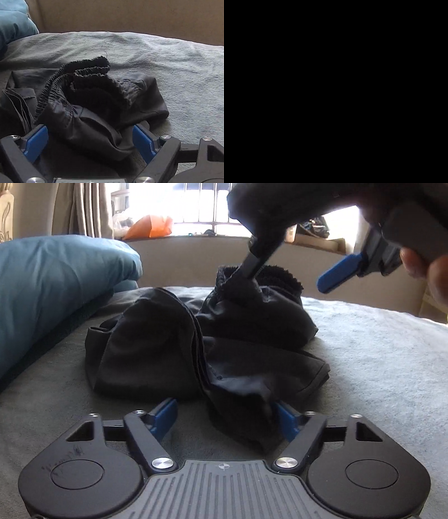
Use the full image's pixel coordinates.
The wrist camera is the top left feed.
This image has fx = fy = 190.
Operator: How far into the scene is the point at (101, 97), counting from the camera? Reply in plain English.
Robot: I'd say 19.9cm.
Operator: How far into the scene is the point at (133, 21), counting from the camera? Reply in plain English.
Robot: I'd say 104.5cm.
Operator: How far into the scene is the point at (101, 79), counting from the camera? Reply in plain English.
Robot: I'd say 19.8cm.
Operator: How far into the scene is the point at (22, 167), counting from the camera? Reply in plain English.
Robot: I'd say 6.3cm.
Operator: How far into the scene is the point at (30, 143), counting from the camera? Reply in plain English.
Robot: I'd say 9.5cm.
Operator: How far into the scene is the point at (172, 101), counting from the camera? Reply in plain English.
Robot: I'd say 29.4cm.
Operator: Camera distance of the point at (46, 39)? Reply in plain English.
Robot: Maybe 42.4cm.
